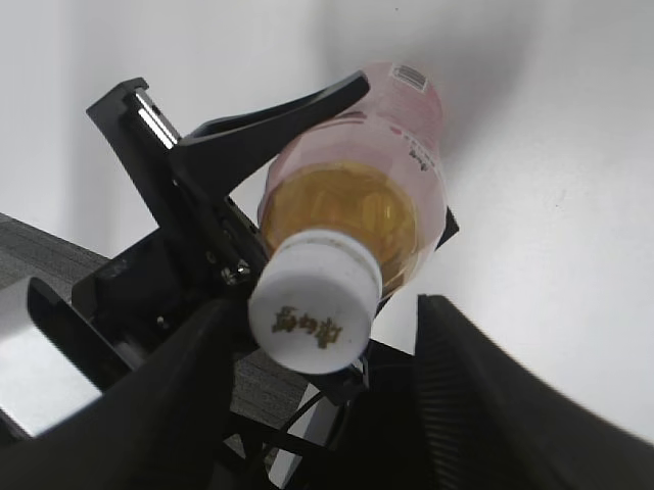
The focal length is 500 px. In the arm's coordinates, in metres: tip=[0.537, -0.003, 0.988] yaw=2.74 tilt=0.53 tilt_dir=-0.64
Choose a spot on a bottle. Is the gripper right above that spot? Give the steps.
Bottle: at (359, 195)
Spot straight below the gripper: (324, 331)
Offset right in the picture ≈ -0.002 m
Offset up in the picture ≈ 0.030 m
Picture right, in the arm's axes = (cos(yaw), sin(yaw)) = (cos(2.74), sin(2.74)) = (-0.920, 0.391)
Picture up, in the arm's axes = (-sin(yaw), cos(yaw)) = (-0.391, -0.920)
Move = offset right × picture right + offset up × picture up = -0.002 × (-0.920, 0.391) + 0.030 × (-0.391, -0.920) = (-0.010, -0.028) m
Goal = tip + move = (0.537, -0.003) + (-0.010, -0.028) = (0.527, -0.031) m
Distance to move = √((-0.010)² + (-0.028)²) = 0.030 m
Lined up (within 0.02 m)? 0.030 ≥ 0.02, so no
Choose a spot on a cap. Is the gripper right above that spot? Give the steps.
Cap: at (310, 303)
Spot straight below the gripper: (324, 331)
Offset right in the picture ≈ 0.003 m
Offset up in the picture ≈ 0.014 m
Picture right, in the arm's axes = (cos(yaw), sin(yaw)) = (cos(2.74), sin(2.74)) = (-0.920, 0.391)
Picture up, in the arm's axes = (-sin(yaw), cos(yaw)) = (-0.391, -0.920)
Move = offset right × picture right + offset up × picture up = 0.003 × (-0.920, 0.391) + 0.014 × (-0.391, -0.920) = (-0.008, -0.012) m
Goal = tip + move = (0.537, -0.003) + (-0.008, -0.012) = (0.529, -0.015) m
Distance to move = √((-0.008)² + (-0.012)²) = 0.014 m
Lined up (within 0.02 m)? 0.014 < 0.02, so yes
